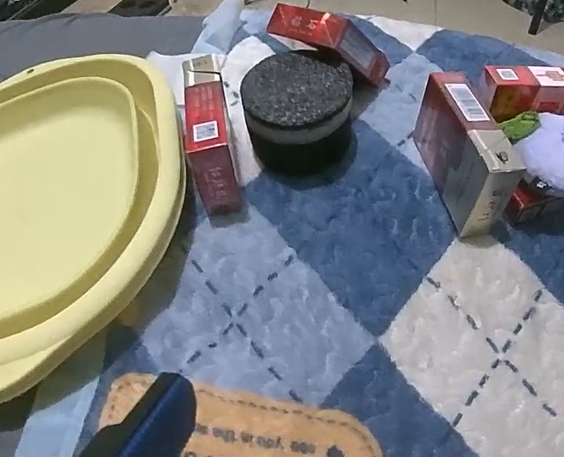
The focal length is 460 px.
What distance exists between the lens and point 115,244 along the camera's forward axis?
216 mm

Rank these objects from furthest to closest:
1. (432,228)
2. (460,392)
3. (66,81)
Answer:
(66,81) > (432,228) > (460,392)

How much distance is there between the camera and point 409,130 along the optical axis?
0.283 m

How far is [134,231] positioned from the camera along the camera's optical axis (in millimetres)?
226

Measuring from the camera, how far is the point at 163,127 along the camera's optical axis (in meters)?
0.252

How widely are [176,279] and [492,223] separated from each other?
0.169 m

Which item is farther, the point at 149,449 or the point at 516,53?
the point at 516,53

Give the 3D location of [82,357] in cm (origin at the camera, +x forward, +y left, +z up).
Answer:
(20.7, 10.3, -6.2)

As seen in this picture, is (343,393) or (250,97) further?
(250,97)

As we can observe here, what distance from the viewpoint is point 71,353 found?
0.208m

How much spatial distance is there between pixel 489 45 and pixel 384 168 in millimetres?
192

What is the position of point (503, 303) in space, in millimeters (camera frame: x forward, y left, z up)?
(208, -111, -38)

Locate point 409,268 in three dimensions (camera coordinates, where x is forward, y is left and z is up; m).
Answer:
(0.225, -0.065, -0.020)

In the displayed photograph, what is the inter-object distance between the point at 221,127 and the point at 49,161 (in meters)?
0.161

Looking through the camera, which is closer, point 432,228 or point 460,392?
point 460,392

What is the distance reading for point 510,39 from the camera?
128.6 centimetres

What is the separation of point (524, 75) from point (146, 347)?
26.3 cm

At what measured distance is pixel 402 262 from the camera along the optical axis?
0.747 feet

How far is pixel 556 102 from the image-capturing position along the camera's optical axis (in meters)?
0.245

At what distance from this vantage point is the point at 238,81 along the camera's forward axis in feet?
1.054

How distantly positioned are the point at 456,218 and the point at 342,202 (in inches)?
2.54

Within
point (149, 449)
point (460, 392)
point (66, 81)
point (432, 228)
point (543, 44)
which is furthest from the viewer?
point (543, 44)

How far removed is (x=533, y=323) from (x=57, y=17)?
1.747 feet
